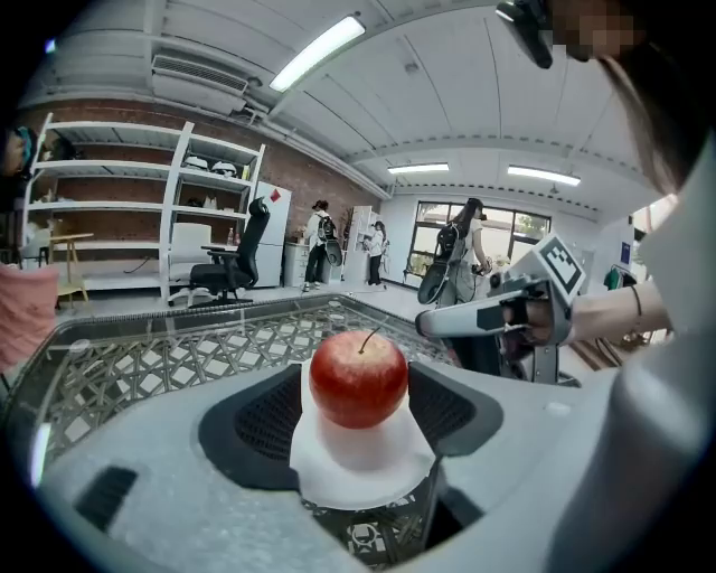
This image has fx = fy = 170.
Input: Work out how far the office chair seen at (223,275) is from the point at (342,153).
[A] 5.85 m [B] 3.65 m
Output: B
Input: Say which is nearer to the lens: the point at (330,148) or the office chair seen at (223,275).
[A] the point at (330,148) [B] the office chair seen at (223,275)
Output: B
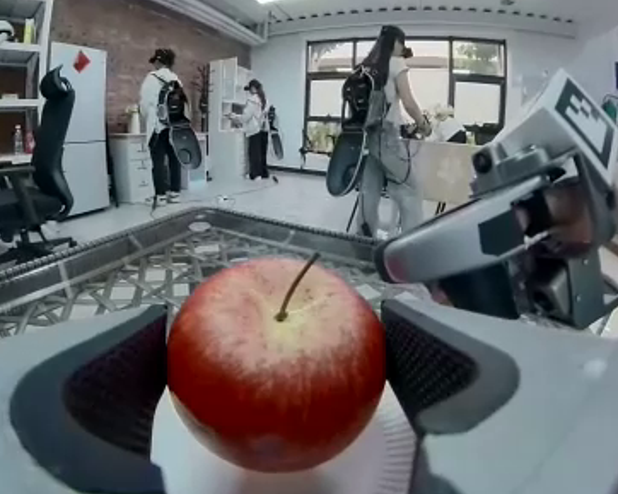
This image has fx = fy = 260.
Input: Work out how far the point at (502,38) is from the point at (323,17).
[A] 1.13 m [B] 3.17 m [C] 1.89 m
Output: B
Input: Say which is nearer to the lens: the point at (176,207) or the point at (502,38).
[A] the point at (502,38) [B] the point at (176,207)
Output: B
